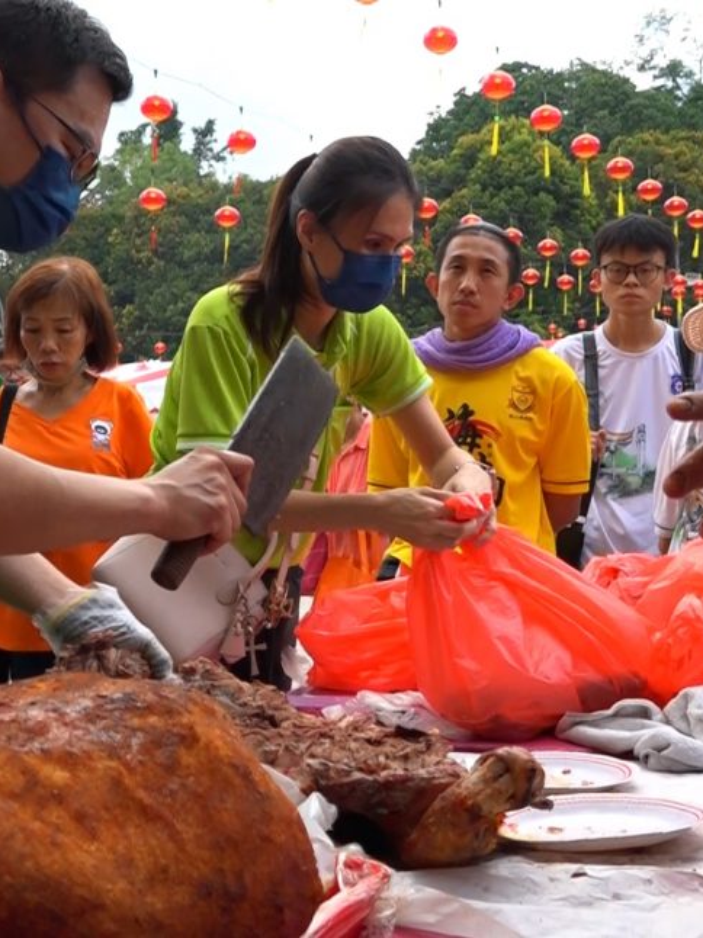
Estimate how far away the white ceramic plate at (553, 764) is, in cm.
267.2
